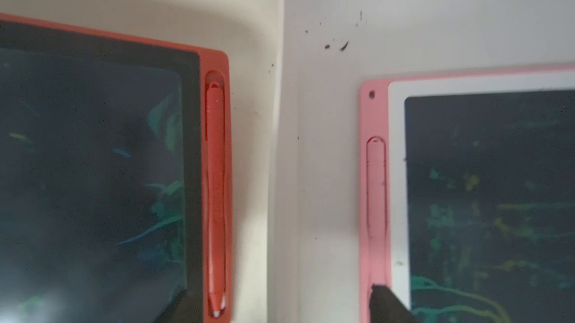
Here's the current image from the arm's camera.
Input: Check the distance from my fingertips to the stylus at pixel 214,194. I need it in cm.
Output: 6.9
